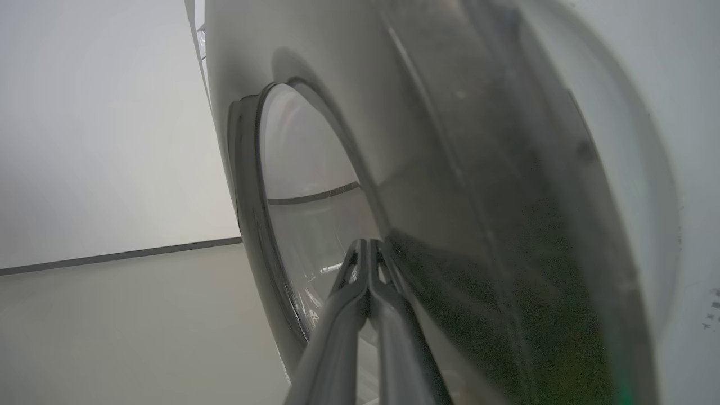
camera depth of the point at <278, 381> (metres): 0.61
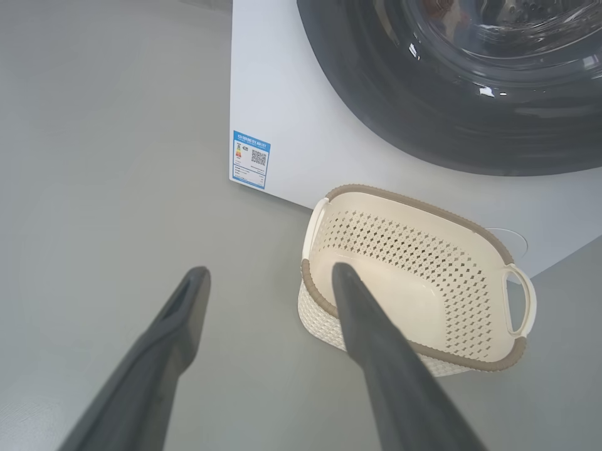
camera depth of the point at <7, 411> (metres): 0.30
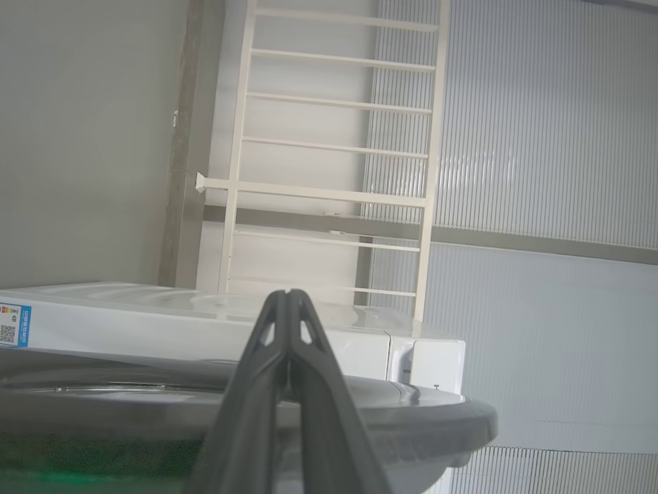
camera depth of the point at <565, 261> (metres): 1.20
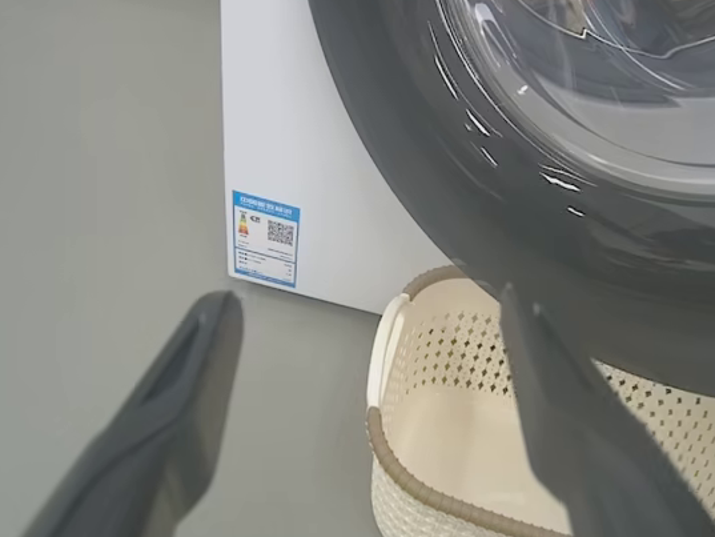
camera depth of the point at <441, 301> (metres): 0.53
